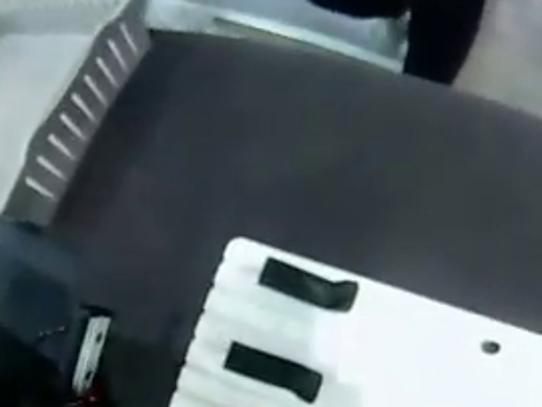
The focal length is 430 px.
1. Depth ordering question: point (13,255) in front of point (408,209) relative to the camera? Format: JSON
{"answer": false}
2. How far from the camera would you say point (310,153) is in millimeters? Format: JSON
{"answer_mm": 327}
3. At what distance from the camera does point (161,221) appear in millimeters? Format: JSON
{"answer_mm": 329}
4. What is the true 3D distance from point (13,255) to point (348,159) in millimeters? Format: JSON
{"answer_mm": 316}
